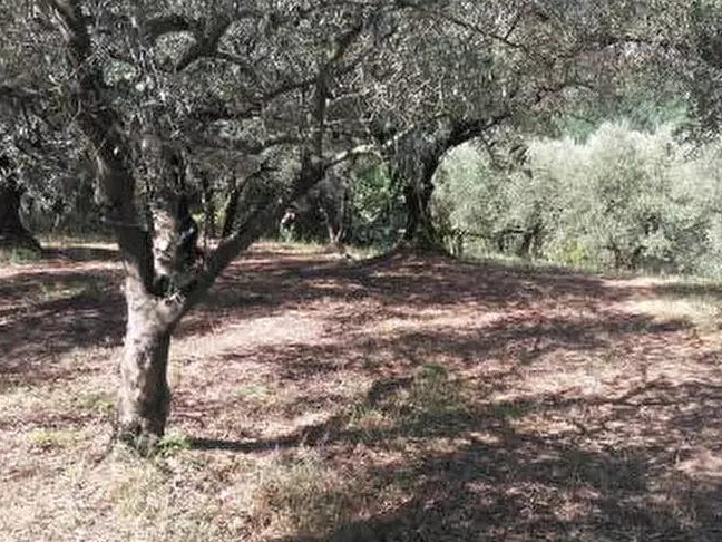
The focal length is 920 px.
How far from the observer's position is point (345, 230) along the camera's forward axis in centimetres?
2662

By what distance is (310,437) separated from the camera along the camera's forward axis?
797cm

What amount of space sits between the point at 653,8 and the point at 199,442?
7.30m

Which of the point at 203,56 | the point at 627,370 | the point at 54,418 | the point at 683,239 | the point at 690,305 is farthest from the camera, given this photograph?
the point at 683,239

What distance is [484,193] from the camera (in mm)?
43032

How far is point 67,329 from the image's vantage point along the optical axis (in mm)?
11850

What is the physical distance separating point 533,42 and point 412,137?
351 centimetres

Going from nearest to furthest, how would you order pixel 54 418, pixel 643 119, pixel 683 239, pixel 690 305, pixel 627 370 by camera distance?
pixel 54 418 → pixel 627 370 → pixel 690 305 → pixel 643 119 → pixel 683 239

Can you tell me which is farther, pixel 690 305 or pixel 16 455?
pixel 690 305

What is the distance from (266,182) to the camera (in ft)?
27.7

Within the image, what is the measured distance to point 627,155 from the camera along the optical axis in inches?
1619

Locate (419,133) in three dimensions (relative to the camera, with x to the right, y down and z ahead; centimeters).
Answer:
(44, -104, 695)

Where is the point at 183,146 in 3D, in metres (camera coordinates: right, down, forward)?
(-1.18, -0.83, 6.19)

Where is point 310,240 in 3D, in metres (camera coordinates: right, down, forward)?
(-1.45, -0.88, 26.62)

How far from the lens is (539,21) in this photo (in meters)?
8.77

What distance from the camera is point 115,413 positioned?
820cm

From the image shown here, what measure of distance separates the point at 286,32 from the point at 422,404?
394 cm

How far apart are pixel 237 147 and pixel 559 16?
3155 millimetres

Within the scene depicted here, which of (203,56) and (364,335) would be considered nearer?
(203,56)

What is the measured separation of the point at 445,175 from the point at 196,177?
31.7m

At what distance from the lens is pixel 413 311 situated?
13.6 meters

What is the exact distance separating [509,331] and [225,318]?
384 cm
